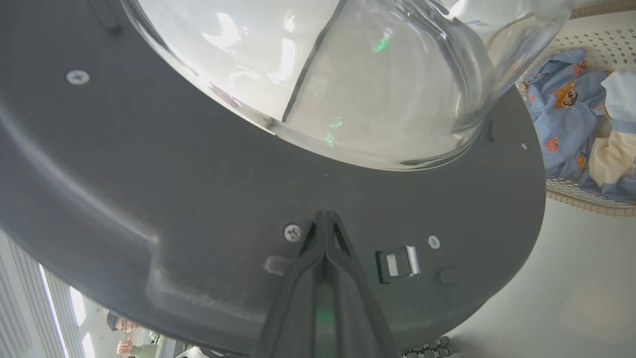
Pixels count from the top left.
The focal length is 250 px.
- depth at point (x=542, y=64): 0.399 m
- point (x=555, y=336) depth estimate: 0.386 m
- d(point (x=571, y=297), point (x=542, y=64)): 0.381 m
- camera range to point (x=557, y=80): 0.362 m
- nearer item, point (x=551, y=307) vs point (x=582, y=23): Point (x=582, y=23)
